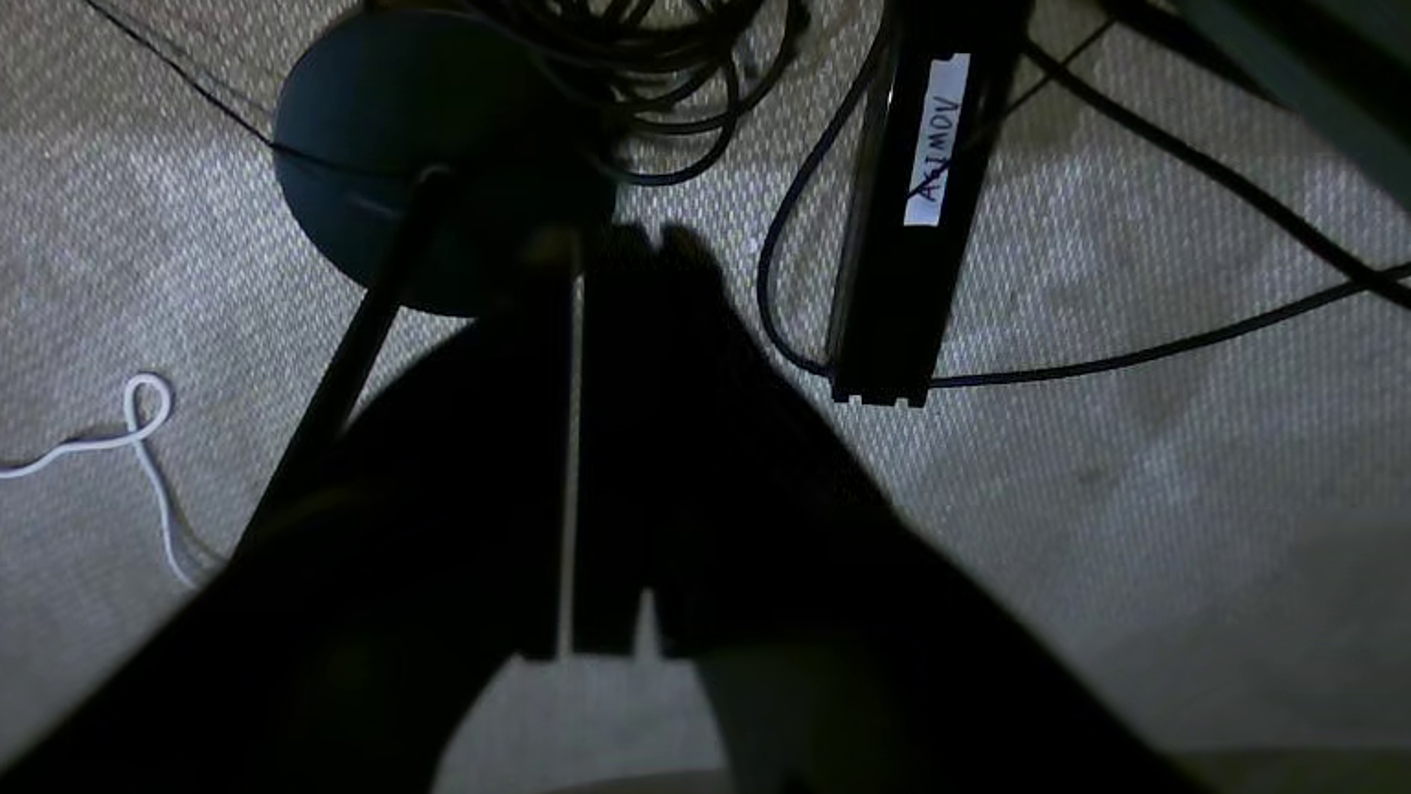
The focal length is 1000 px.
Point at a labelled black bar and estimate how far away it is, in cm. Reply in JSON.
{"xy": [932, 142], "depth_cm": 61.9}
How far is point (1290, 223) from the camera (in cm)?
63.7
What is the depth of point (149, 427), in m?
0.858
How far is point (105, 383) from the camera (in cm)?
83.8
